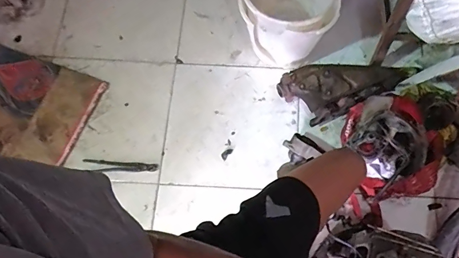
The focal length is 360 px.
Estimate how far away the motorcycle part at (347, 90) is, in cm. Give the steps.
Endpoints: (277, 90), (418, 70)
Real span ≈ 43.3 cm
Apparent span = √((418 - 277)² + (90 - 70)²) = 142 px
Distance from the camera = focal length × real span / apparent span = 360 × 43.3 / 142 = 109.8 cm
